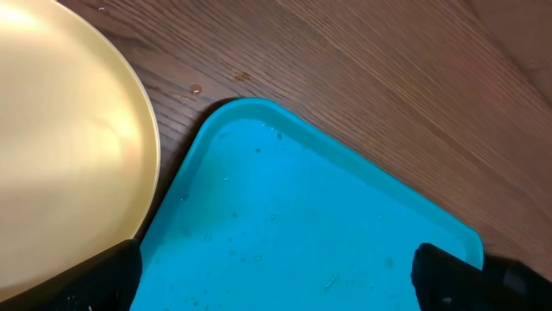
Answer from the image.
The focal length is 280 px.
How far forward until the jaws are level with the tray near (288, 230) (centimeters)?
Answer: 12.6 cm
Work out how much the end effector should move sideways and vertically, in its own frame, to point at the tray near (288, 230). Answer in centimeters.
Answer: 1.0 cm to the right and 9.8 cm down
